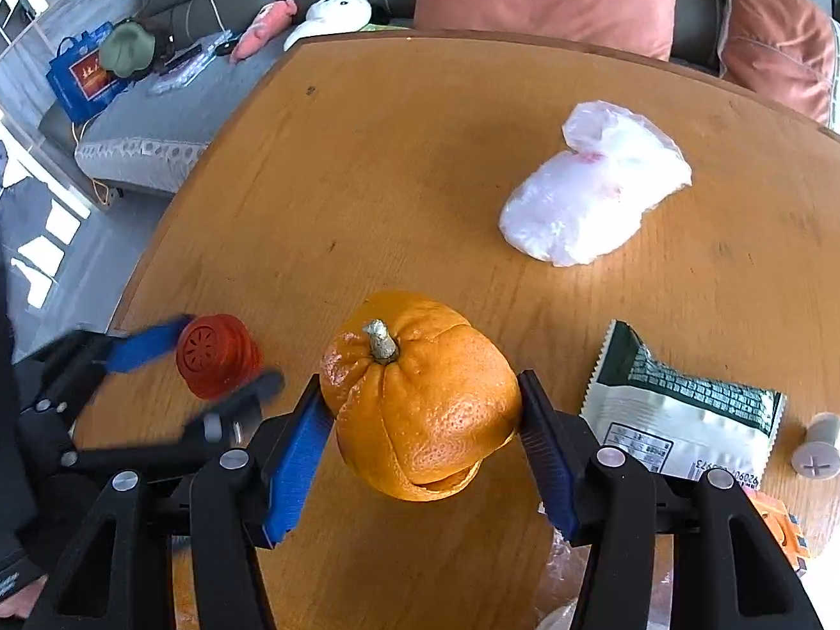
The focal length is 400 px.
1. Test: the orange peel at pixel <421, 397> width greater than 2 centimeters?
yes
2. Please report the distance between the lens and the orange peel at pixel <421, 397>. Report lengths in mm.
about 91 millimeters
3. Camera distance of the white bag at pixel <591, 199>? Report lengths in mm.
about 152 millimeters
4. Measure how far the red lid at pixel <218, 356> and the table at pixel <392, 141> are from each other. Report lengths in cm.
about 15.7 centimeters
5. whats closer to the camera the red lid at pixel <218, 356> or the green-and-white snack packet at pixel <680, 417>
the green-and-white snack packet
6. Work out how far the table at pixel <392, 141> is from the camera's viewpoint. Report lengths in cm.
about 23.0 centimeters
